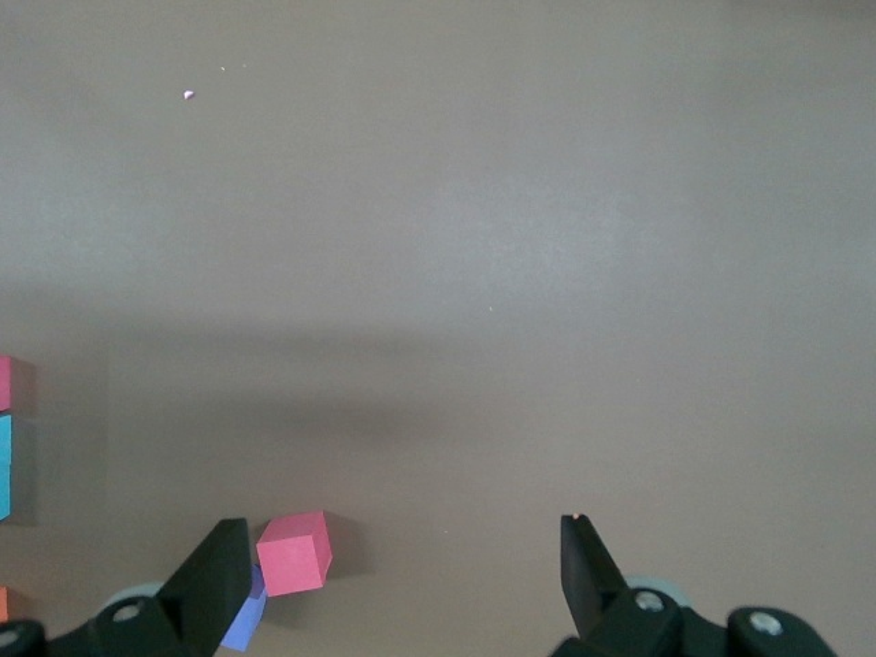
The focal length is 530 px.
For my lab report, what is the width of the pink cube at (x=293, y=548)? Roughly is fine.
7 centimeters.
